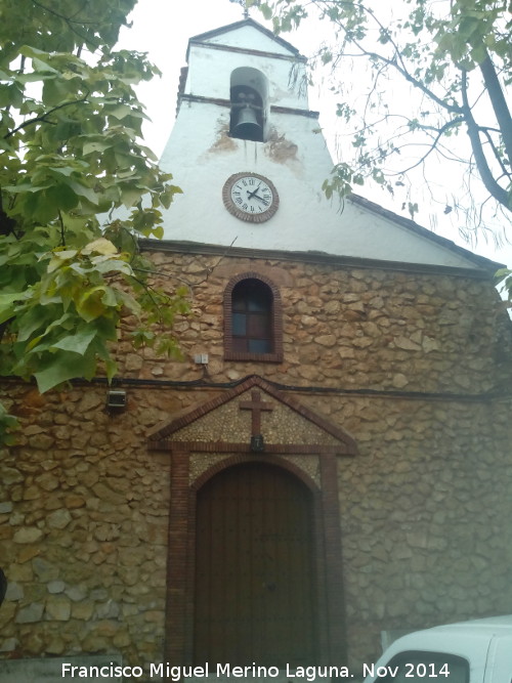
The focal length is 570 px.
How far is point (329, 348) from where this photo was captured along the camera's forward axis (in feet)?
24.6

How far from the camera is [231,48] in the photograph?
9.16 m

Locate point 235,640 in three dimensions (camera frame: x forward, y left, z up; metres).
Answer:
(6.24, 0.23, -3.25)

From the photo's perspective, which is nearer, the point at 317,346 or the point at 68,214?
the point at 68,214

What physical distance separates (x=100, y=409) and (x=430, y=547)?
4.25 metres

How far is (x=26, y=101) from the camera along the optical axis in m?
3.71

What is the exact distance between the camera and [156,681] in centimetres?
580

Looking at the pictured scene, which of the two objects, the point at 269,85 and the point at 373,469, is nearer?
the point at 373,469

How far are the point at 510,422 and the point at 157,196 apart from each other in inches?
223

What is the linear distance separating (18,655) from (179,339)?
370 cm

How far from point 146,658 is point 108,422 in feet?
8.17

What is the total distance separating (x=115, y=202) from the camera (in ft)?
12.0

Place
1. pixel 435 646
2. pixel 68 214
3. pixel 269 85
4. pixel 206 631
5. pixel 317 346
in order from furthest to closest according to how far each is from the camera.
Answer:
1. pixel 269 85
2. pixel 317 346
3. pixel 206 631
4. pixel 68 214
5. pixel 435 646

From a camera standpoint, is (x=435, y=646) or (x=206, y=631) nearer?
(x=435, y=646)

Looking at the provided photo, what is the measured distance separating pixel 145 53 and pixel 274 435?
430cm

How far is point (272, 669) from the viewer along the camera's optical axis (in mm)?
6168

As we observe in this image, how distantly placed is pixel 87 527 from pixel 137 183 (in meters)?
4.07

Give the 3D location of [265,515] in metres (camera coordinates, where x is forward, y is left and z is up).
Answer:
(6.79, -0.12, -2.06)

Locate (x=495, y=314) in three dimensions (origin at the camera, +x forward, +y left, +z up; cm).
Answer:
(820, -342, 38)

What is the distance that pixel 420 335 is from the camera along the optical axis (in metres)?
7.88

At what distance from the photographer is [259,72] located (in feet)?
30.0

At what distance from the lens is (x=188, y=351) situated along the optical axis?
277 inches

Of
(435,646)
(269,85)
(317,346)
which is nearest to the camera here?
(435,646)
